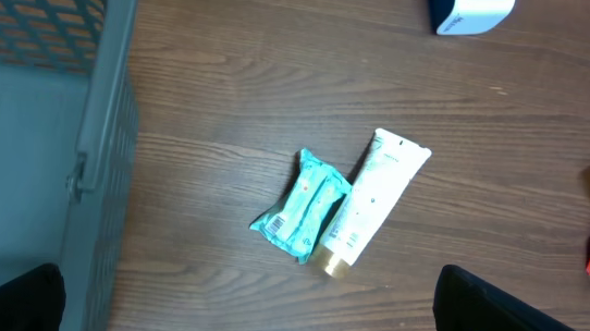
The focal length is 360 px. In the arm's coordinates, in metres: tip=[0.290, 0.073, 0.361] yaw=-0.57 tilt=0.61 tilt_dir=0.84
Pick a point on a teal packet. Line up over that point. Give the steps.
Teal packet: pixel (290, 222)
Spot straight below the gripper: (210, 226)
Error right in the image ≈ 0.099 m
Error up in the image ≈ 0.007 m
Image right, in the arm's axes = (cos(yaw), sin(yaw)) = (cos(-0.57), sin(-0.57)) = (0.842, -0.540)
Image up, in the arm's axes = (-sin(yaw), cos(yaw)) = (0.540, 0.842)
Move = error right · image right + error up · image up = 0.099 · (0.842, -0.540) + 0.007 · (0.540, 0.842) = (0.087, -0.048) m
New position = tip + move = (0.290, 0.073) + (0.087, -0.048) = (0.377, 0.025) m
Distance to move = √(0.087² + (-0.048)²) = 0.099 m
Lined up before the move (within 0.02 m)? 0.099 ≥ 0.02, so no
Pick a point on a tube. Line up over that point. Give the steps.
Tube: pixel (396, 158)
Spot straight below the gripper: (210, 226)
Error right in the image ≈ 0.239 m
Error up in the image ≈ 0.090 m
Image right, in the arm's axes = (cos(yaw), sin(yaw)) = (cos(-0.57), sin(-0.57)) = (0.842, -0.540)
Image up, in the arm's axes = (-sin(yaw), cos(yaw)) = (0.540, 0.842)
Move = error right · image right + error up · image up = 0.239 · (0.842, -0.540) + 0.090 · (0.540, 0.842) = (0.250, -0.053) m
New position = tip + move = (0.290, 0.073) + (0.250, -0.053) = (0.540, 0.020) m
Distance to move = √(0.250² + (-0.053)²) = 0.256 m
Lined up before the move (within 0.02 m)? 0.256 ≥ 0.02, so no
